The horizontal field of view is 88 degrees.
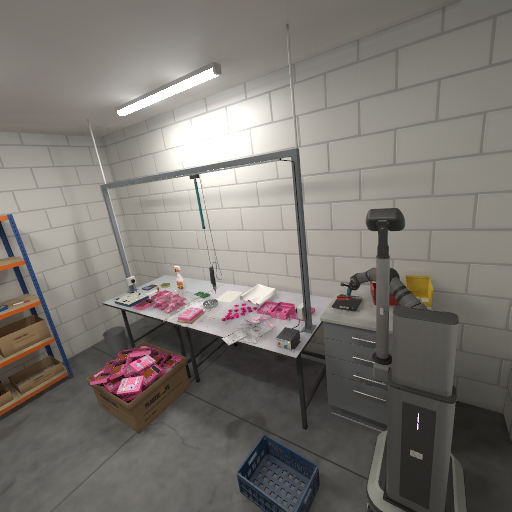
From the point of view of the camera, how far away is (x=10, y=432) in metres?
2.30

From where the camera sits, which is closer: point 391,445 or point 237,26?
point 391,445

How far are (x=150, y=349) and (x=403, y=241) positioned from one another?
2454 millimetres

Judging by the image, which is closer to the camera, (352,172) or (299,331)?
(299,331)

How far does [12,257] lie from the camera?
107.12 inches

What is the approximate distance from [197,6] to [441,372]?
184.3 centimetres

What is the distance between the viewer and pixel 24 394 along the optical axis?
8.536 ft

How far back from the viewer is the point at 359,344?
1706mm

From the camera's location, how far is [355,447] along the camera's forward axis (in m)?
1.81

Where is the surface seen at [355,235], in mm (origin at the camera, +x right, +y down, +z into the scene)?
(782, -161, 2088)

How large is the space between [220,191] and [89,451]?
2420 mm

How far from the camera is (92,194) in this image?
3.41 metres

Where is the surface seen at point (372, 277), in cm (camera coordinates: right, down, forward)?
(63.8, 11.8, 145.4)

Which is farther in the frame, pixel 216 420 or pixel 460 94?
pixel 216 420

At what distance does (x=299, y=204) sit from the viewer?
165.0cm

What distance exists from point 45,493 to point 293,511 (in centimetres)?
165.0

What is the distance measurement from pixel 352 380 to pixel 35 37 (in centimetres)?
260.6

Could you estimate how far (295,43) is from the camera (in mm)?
1653

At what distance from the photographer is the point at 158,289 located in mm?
2943

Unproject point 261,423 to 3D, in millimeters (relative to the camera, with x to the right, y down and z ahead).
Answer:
(43, 1310, 2079)

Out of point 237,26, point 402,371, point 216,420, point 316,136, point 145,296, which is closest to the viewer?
point 402,371

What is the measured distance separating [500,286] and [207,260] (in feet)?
8.33

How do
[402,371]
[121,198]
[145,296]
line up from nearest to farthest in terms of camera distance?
[402,371]
[145,296]
[121,198]
